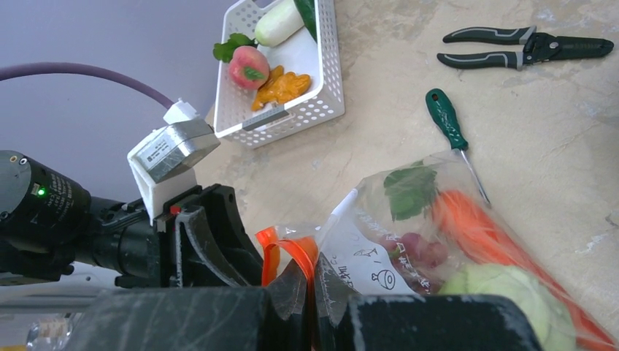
Query: need width of the peach located at x=248, y=69
Result: 2.7 inches
Query: Please report the distance between the lens and the carrot located at x=460, y=219.
Result: 12.5 inches
Query: From where this photo was taken, how far away is the peach located at x=248, y=69?
Result: 21.0 inches
